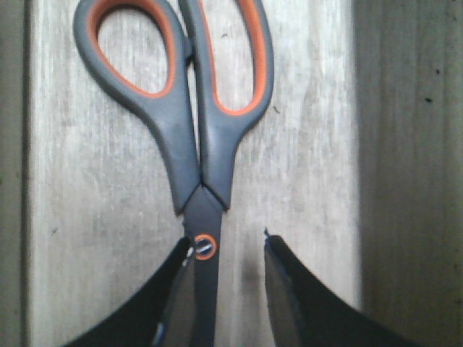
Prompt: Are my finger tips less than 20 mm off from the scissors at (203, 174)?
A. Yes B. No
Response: B.

